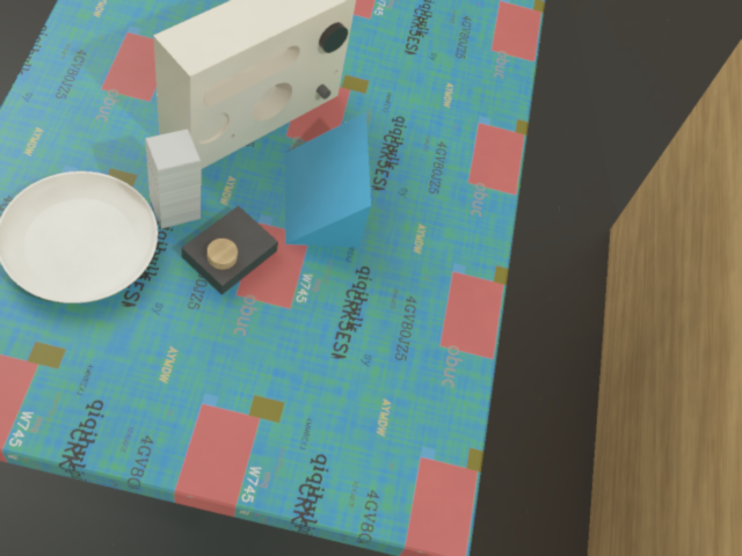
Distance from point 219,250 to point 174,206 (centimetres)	6.2
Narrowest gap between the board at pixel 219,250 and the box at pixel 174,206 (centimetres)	2.1
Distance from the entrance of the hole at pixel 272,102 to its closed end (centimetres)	2.1
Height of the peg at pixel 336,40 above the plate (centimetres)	0.8
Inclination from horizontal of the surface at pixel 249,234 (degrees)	0
